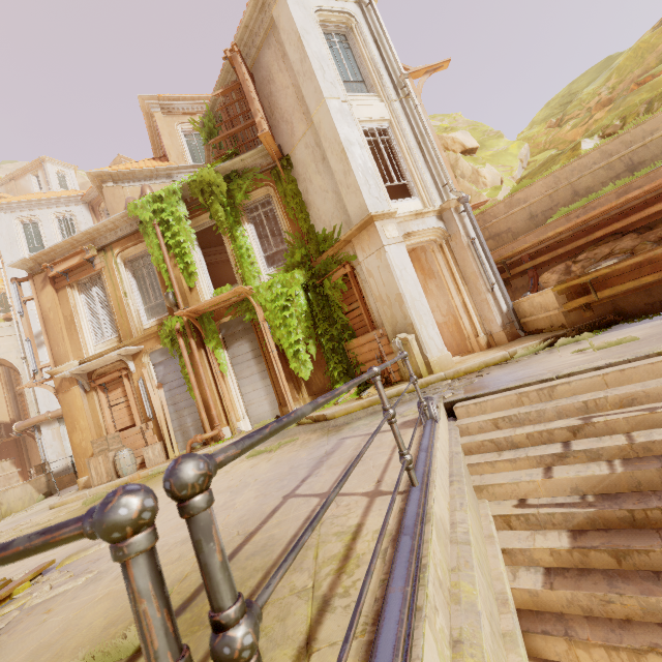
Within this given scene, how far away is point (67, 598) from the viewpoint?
297 centimetres

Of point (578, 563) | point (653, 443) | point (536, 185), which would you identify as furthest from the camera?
point (536, 185)

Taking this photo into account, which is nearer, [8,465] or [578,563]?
[578,563]

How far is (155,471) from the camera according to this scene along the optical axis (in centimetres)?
995

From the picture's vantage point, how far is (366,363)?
33.4ft

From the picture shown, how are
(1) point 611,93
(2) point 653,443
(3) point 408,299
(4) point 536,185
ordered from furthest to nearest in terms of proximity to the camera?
(1) point 611,93 → (4) point 536,185 → (3) point 408,299 → (2) point 653,443

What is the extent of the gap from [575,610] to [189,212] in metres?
13.8

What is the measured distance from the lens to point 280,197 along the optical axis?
1172cm

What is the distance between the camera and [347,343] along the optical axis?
10.6 metres

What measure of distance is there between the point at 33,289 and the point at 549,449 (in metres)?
17.3

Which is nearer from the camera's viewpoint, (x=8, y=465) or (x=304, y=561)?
(x=304, y=561)

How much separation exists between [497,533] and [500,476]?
0.66 metres

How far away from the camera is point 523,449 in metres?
4.21

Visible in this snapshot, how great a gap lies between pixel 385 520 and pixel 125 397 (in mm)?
13453

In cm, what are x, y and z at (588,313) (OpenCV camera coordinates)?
(582, -39, 749)

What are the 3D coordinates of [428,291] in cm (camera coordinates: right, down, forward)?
(350, -142, 1184)

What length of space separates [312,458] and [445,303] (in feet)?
26.6

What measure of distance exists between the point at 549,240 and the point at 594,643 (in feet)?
33.7

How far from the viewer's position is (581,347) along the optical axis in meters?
6.14

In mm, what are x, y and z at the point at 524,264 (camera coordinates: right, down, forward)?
(6107, -2101, 10422)

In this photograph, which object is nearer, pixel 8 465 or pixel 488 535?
pixel 488 535

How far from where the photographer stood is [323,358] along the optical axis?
1142 centimetres

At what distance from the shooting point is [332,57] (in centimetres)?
1040
